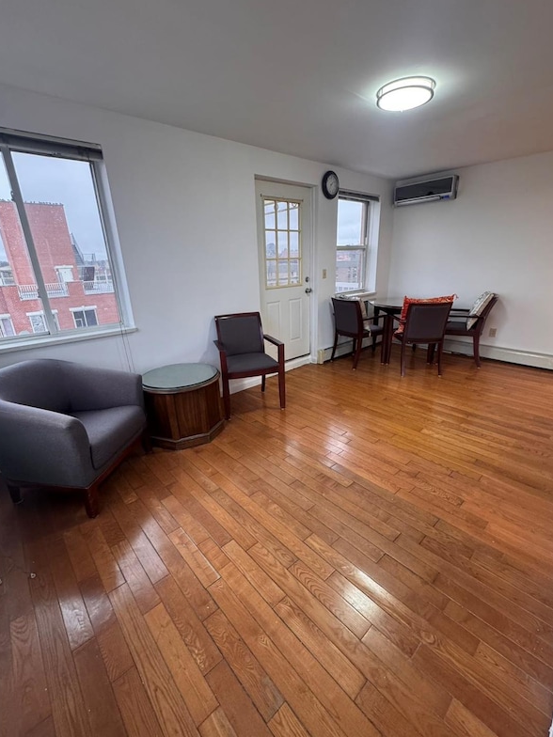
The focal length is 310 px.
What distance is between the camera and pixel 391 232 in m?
4.86

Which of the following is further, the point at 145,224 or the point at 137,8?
the point at 145,224

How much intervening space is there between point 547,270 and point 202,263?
12.7 feet

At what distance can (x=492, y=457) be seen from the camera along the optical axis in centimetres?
218

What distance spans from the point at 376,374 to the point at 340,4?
10.1 feet

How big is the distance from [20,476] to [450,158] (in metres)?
4.82

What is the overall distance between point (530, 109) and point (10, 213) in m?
3.70

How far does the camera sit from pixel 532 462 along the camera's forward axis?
6.91 ft

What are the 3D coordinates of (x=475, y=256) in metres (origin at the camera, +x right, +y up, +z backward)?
(2.59, 1.47, -4.14)

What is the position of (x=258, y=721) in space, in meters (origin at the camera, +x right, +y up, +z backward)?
(-0.06, -1.08, -0.95)

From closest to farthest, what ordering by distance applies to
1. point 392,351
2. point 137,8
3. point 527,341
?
point 137,8
point 527,341
point 392,351

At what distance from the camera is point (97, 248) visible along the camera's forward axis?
233 centimetres

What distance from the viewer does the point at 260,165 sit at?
3.03 metres

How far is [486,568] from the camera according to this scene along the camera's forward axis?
1409mm

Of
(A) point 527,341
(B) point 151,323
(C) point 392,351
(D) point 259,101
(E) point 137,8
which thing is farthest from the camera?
(C) point 392,351

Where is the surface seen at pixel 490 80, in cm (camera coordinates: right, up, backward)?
(129, 174, -192)

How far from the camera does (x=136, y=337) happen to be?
2545 millimetres

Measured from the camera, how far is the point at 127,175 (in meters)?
2.29

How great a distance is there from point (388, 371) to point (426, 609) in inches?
114

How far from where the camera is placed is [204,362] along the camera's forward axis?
9.90ft

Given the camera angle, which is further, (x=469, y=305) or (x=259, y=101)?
(x=469, y=305)

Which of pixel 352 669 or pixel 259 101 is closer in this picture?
pixel 352 669

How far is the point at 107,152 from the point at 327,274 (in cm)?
263
